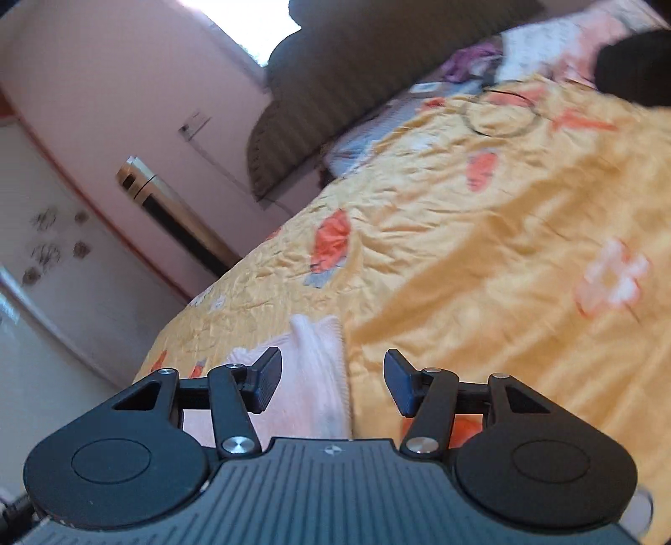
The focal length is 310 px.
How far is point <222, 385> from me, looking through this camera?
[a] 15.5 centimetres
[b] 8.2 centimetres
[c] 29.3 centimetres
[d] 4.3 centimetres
b
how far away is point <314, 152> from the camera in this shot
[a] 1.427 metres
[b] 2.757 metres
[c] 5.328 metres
a
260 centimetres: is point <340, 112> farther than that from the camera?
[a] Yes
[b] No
b
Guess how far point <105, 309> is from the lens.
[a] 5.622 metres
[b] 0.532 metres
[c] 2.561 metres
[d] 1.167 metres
d
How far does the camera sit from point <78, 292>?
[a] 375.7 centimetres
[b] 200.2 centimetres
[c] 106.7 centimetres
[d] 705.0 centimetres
c
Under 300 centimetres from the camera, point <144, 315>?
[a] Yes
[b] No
a
